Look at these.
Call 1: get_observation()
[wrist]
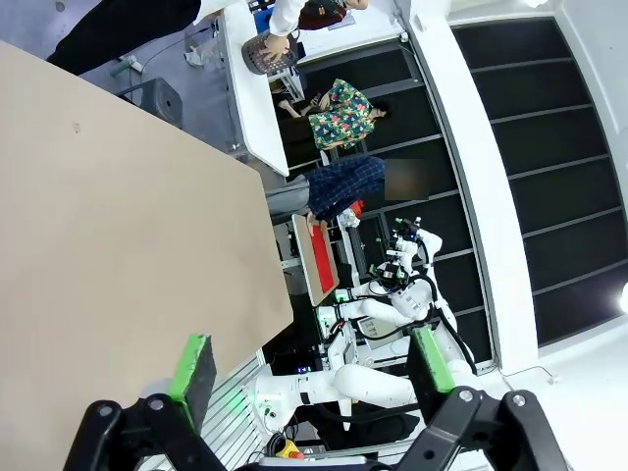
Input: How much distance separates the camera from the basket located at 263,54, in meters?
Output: Looks like 1.52 m.
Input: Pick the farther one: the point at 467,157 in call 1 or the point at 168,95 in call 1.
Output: The point at 467,157 in call 1 is further.
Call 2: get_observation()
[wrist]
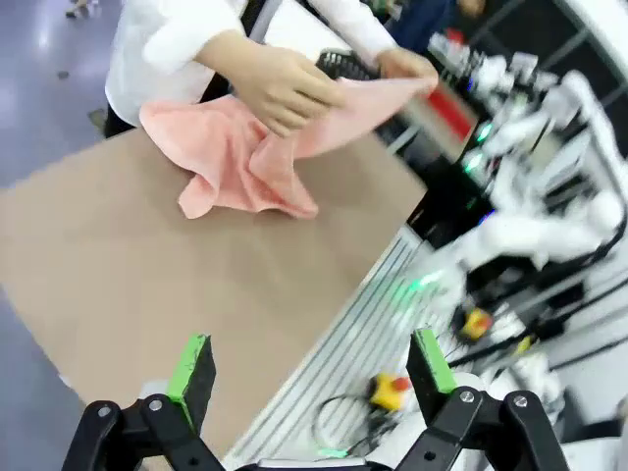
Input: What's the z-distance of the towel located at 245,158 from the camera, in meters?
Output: It's about 0.81 m away.
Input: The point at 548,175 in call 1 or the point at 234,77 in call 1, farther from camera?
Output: It would be the point at 548,175 in call 1.
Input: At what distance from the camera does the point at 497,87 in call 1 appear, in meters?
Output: 4.13 m, roughly.
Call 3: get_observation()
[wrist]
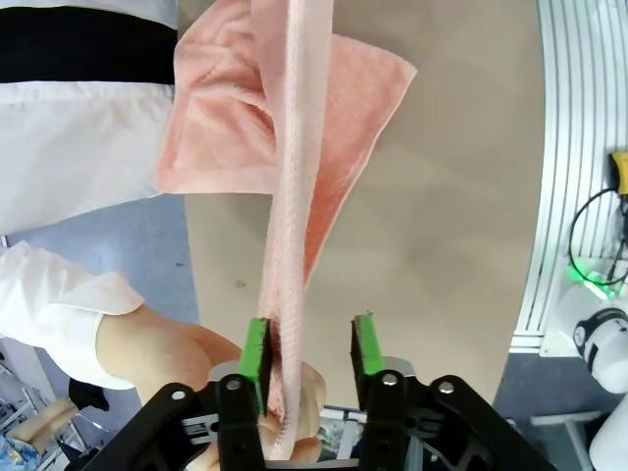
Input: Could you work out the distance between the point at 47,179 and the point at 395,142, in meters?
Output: 0.50 m
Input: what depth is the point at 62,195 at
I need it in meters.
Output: I'd estimate 0.42 m.
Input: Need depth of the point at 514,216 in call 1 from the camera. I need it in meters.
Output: Approximately 4.17 m.
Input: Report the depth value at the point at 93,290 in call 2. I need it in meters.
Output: I'd estimate 0.50 m.
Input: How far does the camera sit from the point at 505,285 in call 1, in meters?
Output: Looks like 4.23 m.
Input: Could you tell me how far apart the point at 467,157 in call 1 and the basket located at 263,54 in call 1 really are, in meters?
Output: Around 3.58 m.
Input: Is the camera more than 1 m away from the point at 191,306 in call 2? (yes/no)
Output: No.
